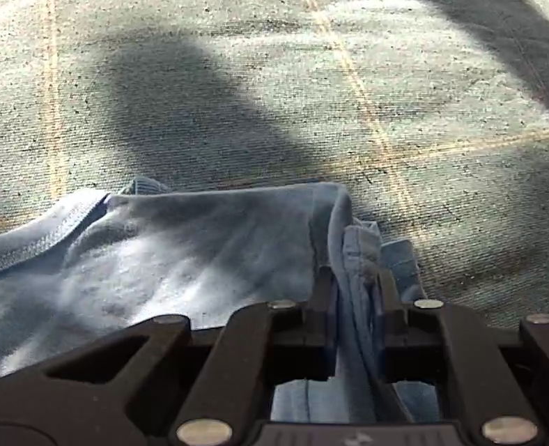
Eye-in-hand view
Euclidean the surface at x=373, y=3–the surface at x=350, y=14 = 2.6 cm
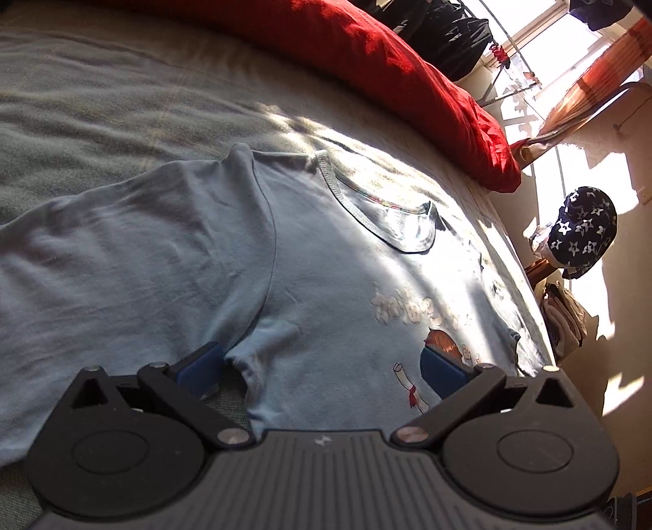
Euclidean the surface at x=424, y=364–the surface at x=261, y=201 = 15.4 cm
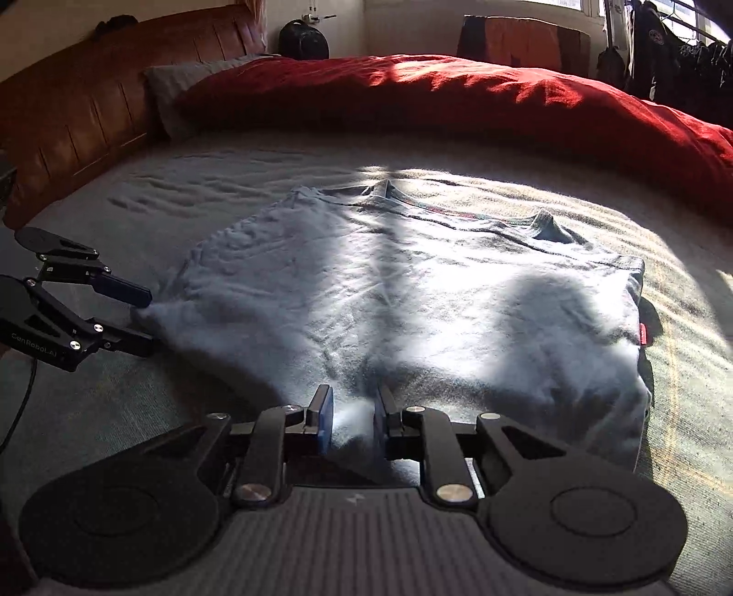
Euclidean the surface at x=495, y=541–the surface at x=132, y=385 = 23.6 cm
